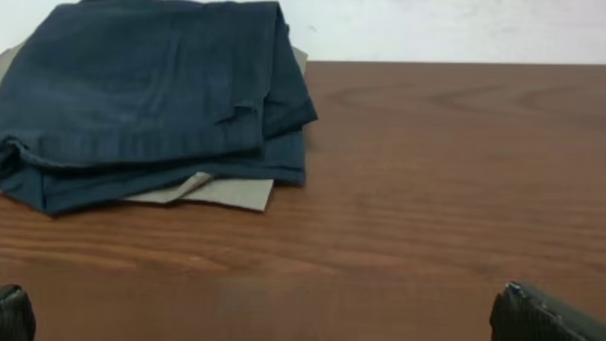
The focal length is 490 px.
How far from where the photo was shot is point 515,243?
357mm

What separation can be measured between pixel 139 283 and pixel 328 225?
0.451 ft

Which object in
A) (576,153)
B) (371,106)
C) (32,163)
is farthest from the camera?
(371,106)

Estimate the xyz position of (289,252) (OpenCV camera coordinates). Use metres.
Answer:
(-0.010, 0.055, 0.338)

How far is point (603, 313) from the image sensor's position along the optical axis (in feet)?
1.02

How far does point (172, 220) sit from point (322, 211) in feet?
0.37

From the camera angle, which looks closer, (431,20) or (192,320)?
(192,320)

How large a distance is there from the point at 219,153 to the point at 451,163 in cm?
20.9

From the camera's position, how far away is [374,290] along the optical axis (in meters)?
0.31

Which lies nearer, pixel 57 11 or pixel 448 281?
pixel 448 281

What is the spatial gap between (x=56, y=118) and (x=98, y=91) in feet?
0.15

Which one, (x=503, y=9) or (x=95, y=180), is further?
(x=503, y=9)

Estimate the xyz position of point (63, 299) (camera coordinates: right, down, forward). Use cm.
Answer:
(-14.8, 8.0, 29.3)

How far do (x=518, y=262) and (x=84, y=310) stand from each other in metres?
0.28

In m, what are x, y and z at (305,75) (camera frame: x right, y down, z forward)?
(0.002, -0.112, 0.569)

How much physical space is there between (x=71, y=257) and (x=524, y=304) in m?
0.30

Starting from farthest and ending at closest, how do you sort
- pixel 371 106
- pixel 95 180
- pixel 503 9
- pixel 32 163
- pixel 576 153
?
pixel 503 9
pixel 371 106
pixel 576 153
pixel 95 180
pixel 32 163

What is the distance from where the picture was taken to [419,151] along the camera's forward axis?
449 millimetres

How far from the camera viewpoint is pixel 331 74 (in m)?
0.57

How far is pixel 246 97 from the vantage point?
1.212ft

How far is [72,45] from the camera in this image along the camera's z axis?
419 millimetres

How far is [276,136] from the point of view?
376 mm

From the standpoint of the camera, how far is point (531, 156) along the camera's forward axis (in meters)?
0.45
